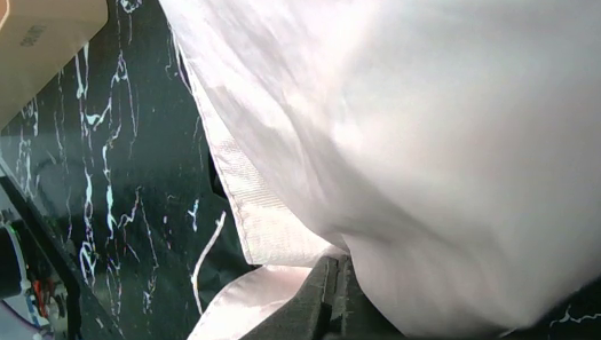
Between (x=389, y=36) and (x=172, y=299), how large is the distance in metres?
0.194

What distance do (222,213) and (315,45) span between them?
0.094 metres

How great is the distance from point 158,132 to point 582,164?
196mm

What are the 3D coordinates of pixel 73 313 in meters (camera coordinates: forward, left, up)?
(0.404, 0.175, -0.113)

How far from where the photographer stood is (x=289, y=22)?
14.7 centimetres

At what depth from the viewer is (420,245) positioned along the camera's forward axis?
11.9 cm

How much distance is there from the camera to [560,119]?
3.62 inches

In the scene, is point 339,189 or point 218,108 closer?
point 339,189

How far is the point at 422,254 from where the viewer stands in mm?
119

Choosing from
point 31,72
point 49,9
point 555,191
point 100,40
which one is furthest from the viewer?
point 31,72

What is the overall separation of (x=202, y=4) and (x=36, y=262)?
0.360 m

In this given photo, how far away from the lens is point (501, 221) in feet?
0.330

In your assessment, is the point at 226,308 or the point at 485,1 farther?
the point at 226,308

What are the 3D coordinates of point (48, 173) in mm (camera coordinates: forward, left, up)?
(397, 186, -4)

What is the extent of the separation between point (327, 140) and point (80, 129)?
241mm

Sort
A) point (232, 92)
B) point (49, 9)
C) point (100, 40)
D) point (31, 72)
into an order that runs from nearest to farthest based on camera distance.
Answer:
point (232, 92) → point (49, 9) → point (100, 40) → point (31, 72)

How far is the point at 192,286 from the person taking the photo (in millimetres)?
240

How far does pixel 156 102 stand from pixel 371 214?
0.484ft

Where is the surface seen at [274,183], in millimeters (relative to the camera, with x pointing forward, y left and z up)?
(170, 8, -5)

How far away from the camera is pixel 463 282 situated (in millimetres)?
112

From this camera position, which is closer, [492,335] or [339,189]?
[492,335]

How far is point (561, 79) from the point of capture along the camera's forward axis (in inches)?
3.58

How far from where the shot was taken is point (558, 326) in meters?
0.103
